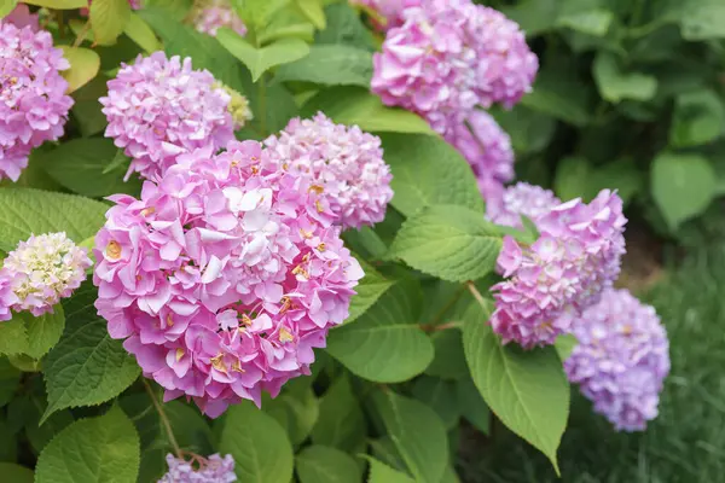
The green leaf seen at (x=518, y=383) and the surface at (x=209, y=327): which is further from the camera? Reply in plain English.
That would be the green leaf seen at (x=518, y=383).

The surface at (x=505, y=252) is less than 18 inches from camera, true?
no

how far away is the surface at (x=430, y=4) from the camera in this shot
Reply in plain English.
The camera is 39.1 inches from the surface at (x=430, y=4).

